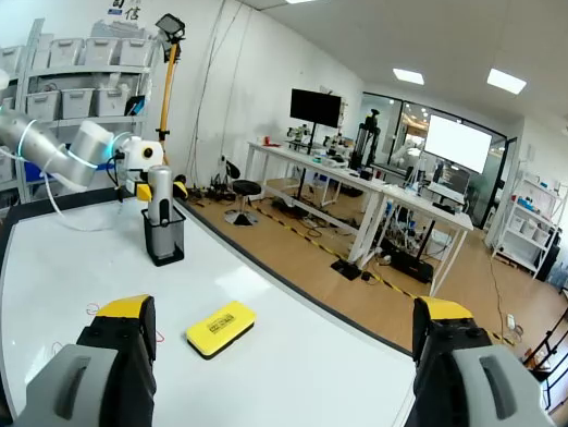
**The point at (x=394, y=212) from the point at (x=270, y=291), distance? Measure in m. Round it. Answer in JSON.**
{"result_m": 2.6}

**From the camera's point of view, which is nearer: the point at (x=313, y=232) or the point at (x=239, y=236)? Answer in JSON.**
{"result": "point at (x=239, y=236)"}

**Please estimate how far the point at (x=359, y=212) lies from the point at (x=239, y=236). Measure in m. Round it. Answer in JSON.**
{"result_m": 2.0}

